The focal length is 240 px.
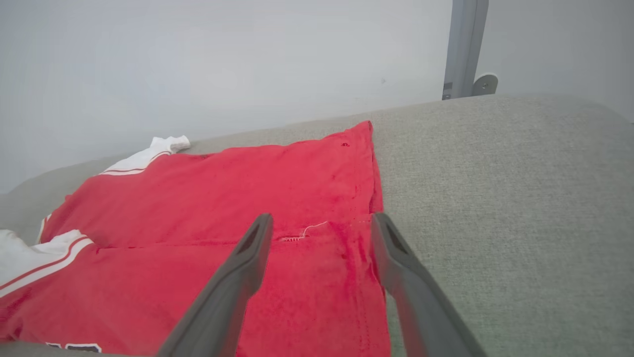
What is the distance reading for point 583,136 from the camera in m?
0.206

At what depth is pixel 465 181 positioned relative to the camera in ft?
0.668

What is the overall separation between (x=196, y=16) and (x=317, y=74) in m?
0.218

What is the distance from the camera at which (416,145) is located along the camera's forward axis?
0.814 feet

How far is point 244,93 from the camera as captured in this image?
0.476 m

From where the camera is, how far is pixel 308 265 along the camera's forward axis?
18.2cm

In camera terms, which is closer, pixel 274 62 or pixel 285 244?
pixel 285 244

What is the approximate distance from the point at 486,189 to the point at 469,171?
0.023 metres

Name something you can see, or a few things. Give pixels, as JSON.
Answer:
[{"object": "pale wall", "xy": [197, 64]}]

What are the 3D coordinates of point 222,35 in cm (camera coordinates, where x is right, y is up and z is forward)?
(-15.8, 23.7, 40.7)

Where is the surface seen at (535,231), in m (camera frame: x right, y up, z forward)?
(0.149, -0.037, 0.161)

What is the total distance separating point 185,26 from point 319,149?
0.337m

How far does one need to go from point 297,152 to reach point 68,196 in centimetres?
37.5

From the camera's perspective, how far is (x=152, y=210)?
27.7cm

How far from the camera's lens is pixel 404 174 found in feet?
0.739

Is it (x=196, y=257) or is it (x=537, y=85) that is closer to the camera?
(x=196, y=257)

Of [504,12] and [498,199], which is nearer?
[498,199]

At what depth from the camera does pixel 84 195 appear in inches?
13.96
